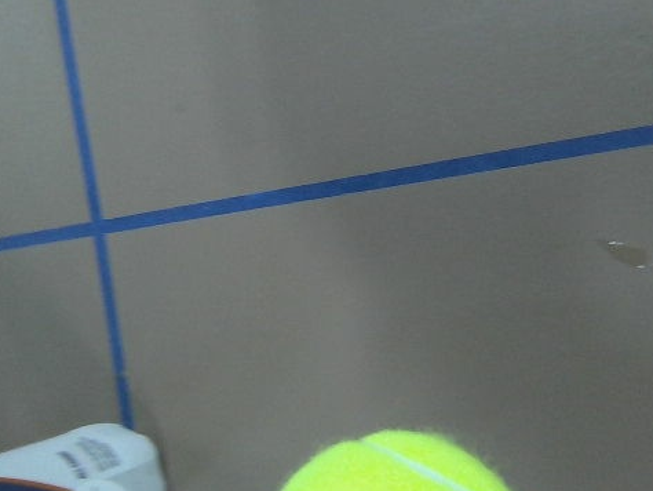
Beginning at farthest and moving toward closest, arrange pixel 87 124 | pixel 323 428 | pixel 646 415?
1. pixel 87 124
2. pixel 323 428
3. pixel 646 415

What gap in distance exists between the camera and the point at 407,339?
0.36 meters

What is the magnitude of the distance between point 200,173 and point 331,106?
0.308 ft

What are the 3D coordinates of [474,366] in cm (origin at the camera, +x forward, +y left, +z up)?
(35.3, -8.3, -6.7)

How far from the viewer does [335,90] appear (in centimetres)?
37.1

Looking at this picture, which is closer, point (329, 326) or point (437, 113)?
point (437, 113)

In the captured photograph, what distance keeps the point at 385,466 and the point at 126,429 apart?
32.3 cm

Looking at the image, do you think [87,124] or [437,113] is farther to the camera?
[87,124]

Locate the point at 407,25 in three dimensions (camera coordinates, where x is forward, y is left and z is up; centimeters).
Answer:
(35.7, -4.6, 12.4)

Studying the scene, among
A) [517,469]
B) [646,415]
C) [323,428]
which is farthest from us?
[323,428]

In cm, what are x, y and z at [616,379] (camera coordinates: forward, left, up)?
(33.0, -15.2, -7.0)

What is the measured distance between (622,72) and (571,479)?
21.6 cm

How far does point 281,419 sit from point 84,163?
21.3cm

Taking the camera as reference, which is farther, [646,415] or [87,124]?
[87,124]

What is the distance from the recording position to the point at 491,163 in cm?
34.6

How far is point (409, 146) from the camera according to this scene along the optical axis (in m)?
0.36

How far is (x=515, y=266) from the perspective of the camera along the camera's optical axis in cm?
34.4

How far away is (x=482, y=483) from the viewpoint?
0.472ft

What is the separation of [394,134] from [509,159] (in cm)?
6.5

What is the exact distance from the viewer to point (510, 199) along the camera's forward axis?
1.125 ft

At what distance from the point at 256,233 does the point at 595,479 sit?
23.4 cm

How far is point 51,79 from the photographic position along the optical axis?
43.3 centimetres

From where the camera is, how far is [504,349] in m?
0.35
